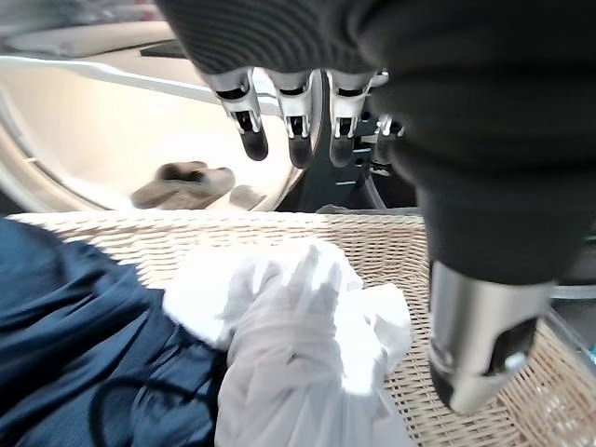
quick q: the spot at pixel (485,338) under 4cm from the cam? (yes/no)

no

If I'm looking through this camera, how far away is the spot at pixel (184,428)? (Unit: centimeters)

Roughly 15.2cm.

I'd like the distance from the camera to the spot at pixel (541,426). (Unit: centimeters)

About 21.4cm.

Give the depth of the spot at pixel (407,270) relative to the camera. (Unit: centimeters)

It's roughly 34.2cm from the lens.

Quick one: depth of the spot at pixel (237,37)? (Unit: centimeters)

Looks like 7.2cm.

Which lies at the greater depth: the spot at pixel (372,230) or the spot at pixel (469,418)?

The farther one is the spot at pixel (372,230).

